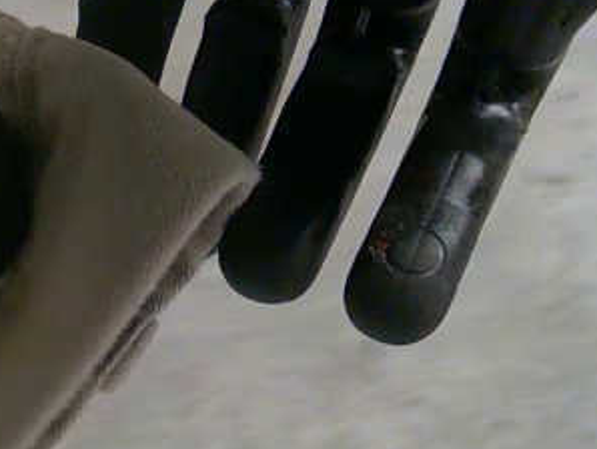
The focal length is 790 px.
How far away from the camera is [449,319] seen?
0.560 metres

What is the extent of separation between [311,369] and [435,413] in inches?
3.44

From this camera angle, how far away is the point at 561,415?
549 millimetres

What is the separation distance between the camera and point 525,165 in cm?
59.0

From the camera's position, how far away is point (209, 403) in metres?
0.540

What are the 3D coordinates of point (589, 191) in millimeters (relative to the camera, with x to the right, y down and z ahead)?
(195, -20, 587)

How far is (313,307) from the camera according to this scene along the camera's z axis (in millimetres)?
559

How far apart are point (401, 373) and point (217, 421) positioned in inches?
5.12

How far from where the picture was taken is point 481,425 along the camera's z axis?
1.789 ft

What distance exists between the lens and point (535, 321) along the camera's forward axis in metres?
0.564

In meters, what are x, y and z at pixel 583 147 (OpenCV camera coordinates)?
(0.192, -0.050, 0.594)

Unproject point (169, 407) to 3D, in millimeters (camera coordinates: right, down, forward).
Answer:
(-89, 128, 539)

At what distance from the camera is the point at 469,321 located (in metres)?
0.561

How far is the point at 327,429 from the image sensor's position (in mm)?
540
